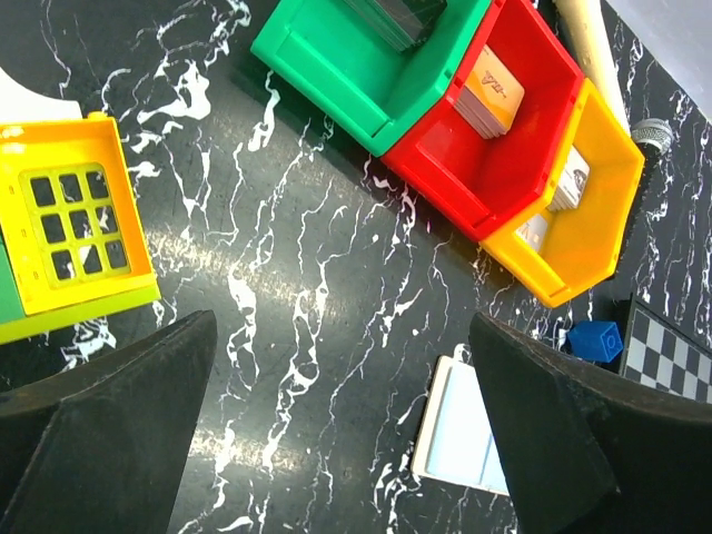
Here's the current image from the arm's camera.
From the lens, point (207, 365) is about 14.4 centimetres away.
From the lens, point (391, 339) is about 37.0 centimetres away.
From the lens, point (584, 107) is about 41.1 centimetres away.
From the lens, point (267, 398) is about 31.4 centimetres away.
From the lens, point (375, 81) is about 37.0 centimetres away.
